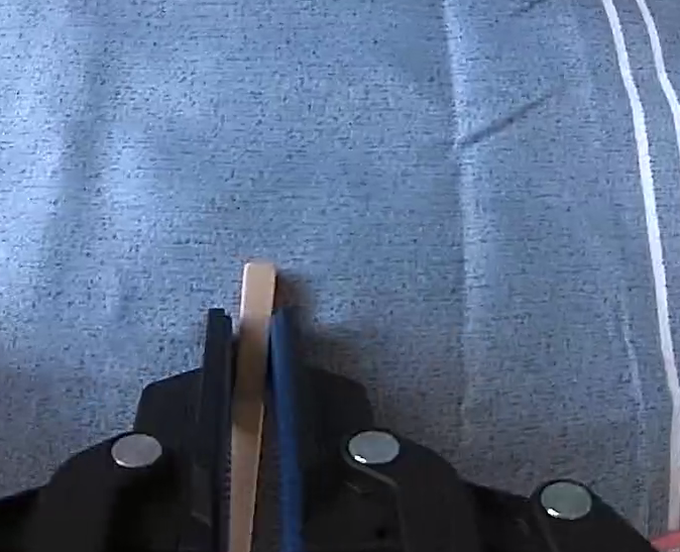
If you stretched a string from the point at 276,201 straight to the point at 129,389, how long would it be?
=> 5.3 centimeters.
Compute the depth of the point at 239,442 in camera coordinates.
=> 12.5 centimeters.
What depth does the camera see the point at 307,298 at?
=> 13.4 centimeters.
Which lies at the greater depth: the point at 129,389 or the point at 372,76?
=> The point at 372,76.
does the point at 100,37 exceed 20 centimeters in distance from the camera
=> No.
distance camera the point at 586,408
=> 13.4 centimeters.
